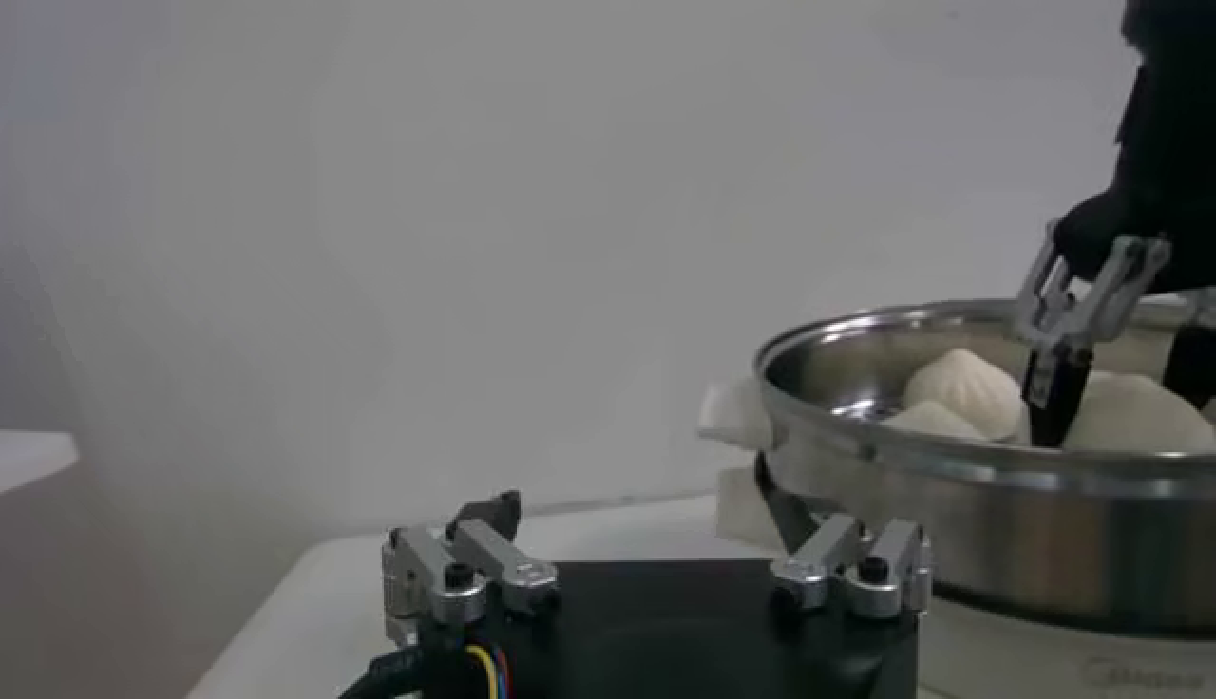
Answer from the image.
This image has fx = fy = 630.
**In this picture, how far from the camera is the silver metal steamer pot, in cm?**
The picture puts the silver metal steamer pot at a depth of 22.4 cm.

